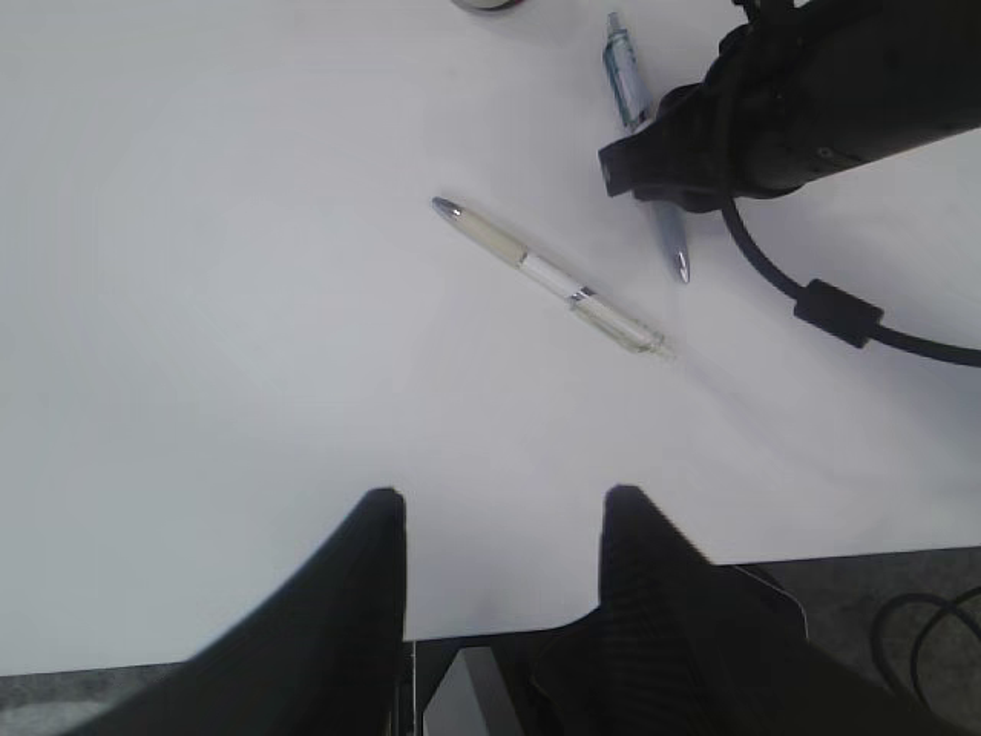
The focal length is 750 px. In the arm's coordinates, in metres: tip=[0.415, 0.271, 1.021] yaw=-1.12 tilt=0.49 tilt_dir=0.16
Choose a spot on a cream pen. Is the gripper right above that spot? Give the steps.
Cream pen: at (543, 276)
Spot straight below the gripper: (419, 460)
Offset right in the image ≈ 0.060 m
Offset up in the image ≈ 0.092 m
Image right, in the arm's axes = (cos(yaw), sin(yaw)) = (cos(-1.12), sin(-1.12)) = (0.436, -0.900)
Image up, in the arm's axes = (-sin(yaw), cos(yaw)) = (0.900, 0.436)
Move = offset right × image right + offset up × image up = 0.060 × (0.436, -0.900) + 0.092 × (0.900, 0.436) = (0.109, -0.014) m
New position = tip + move = (0.415, 0.271) + (0.109, -0.014) = (0.524, 0.257) m
Distance to move = √(0.109² + (-0.014)²) = 0.110 m
Lined up (within 0.02 m)? 0.110 ≥ 0.02, so no
